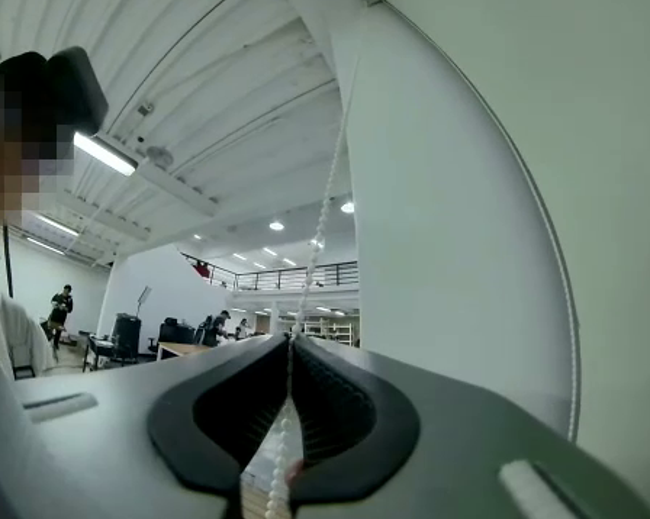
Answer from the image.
Q1. In terms of distance to the camera, which is greater: pixel [350, 41] or pixel [215, 58]? Answer in a sentence.
A1. My answer is pixel [215, 58].

Q2. When you look at this picture and think about how far things are from the camera, which would you say is nearer, pixel [431, 58] or pixel [463, 194]? Tell me briefly.
A2. Looks like pixel [463, 194].

Q3. Give me the depth of pixel [179, 193]. Answer in a sentence.
A3. Its depth is about 71.2 in.

Q4. So how far away from us is pixel [398, 52] in this picture? Tell me briefly.
A4. About 12.4 in from the camera.

Q5. Distance of pixel [211, 110] from the lens? Tell me briefly.
A5. Somewhere near 45.0 in.

